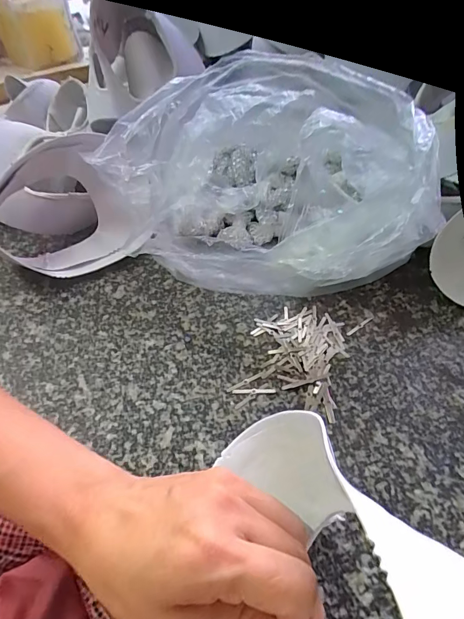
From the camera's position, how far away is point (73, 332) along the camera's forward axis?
1.001ft

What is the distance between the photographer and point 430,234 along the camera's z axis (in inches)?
10.18

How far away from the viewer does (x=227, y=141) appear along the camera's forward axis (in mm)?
365

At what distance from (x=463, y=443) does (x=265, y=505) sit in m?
0.143

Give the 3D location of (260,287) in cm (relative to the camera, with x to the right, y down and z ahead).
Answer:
(2.4, -1.9, 32.1)

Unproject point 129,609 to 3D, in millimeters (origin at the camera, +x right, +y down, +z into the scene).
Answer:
(-40, 118, 150)

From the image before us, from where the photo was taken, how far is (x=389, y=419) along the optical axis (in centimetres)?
24.9

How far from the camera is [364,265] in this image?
26.3 cm

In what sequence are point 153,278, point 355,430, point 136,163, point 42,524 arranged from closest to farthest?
point 42,524, point 355,430, point 136,163, point 153,278

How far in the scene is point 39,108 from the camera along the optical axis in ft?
1.705

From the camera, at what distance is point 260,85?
13.47 inches

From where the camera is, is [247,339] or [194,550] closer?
[194,550]

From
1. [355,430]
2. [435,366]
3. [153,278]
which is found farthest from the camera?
[153,278]

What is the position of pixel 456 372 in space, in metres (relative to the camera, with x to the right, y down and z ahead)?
(0.159, 0.045, 0.271)

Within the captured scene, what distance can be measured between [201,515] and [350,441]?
12.3 centimetres

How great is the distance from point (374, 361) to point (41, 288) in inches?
11.22

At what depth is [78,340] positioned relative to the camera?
300 mm

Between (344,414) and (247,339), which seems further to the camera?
(247,339)

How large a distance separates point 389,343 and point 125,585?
231mm

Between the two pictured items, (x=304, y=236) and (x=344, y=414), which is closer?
(x=344, y=414)

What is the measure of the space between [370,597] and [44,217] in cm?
39.2

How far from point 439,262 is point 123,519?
28.9cm

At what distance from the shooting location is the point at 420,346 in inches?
11.31
